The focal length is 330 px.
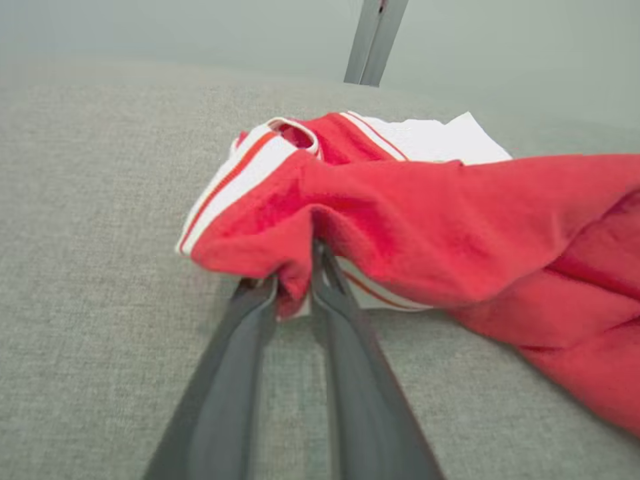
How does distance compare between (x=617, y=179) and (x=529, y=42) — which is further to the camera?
(x=529, y=42)

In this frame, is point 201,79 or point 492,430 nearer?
point 492,430

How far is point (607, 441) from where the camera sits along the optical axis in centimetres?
14.5

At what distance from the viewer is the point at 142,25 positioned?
52.4 cm

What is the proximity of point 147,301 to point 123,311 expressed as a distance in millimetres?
11

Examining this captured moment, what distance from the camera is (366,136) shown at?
234mm

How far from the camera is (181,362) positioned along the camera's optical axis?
12.4cm

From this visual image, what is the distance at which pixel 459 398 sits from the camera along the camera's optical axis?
0.14m

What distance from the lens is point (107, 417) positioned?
108mm

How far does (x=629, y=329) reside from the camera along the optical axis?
6.29 inches

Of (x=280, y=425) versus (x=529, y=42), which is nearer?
(x=280, y=425)

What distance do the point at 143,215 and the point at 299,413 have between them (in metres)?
0.12

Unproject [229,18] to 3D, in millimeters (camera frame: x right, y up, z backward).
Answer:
(-157, 392, -538)

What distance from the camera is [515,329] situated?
15.3 cm

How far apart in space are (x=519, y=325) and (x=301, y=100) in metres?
0.24

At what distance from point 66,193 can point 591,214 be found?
0.25m

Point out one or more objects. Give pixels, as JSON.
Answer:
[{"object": "garment", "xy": [457, 220]}]

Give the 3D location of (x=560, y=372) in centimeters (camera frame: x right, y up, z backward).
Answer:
(10.5, -5.8, -15.1)
